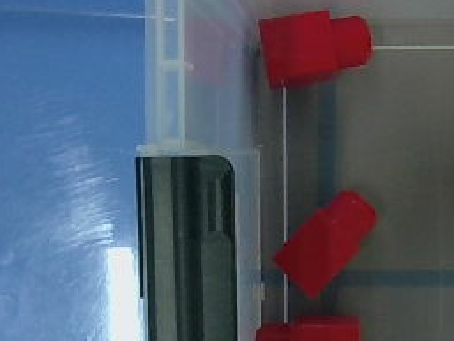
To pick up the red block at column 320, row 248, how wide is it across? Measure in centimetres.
About 3.0 centimetres across.
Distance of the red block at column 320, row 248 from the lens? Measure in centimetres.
Depth: 42.7 centimetres.
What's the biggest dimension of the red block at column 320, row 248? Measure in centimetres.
My estimate is 5.7 centimetres.
